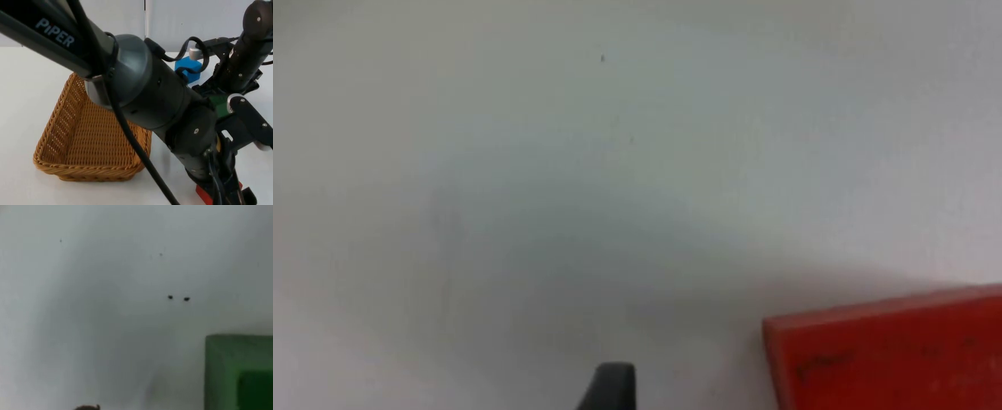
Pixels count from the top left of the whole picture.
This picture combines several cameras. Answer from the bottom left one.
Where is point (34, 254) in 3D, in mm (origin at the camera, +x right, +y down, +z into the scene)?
(-31, -16, 140)

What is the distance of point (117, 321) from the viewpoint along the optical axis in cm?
14.1

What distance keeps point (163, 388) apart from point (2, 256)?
0.063m

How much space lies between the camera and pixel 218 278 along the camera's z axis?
14.0 cm

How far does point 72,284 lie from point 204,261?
0.040 m

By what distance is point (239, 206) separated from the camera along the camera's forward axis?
13.8 centimetres

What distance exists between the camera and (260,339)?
134 millimetres

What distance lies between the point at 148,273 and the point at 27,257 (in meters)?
0.037

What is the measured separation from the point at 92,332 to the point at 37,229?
0.035 m

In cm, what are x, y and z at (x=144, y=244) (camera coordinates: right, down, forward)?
(0.2, -1.9, 13.9)

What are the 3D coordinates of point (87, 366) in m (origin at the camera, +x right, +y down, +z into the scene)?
(-0.015, 0.018, 0.142)

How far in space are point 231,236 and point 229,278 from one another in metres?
0.012

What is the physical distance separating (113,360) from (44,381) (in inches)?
0.87

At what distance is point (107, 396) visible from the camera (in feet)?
0.469

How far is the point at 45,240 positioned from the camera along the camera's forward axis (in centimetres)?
14.0

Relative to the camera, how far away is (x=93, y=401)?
0.469ft

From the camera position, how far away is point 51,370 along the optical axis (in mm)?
143

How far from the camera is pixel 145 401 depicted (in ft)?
0.468
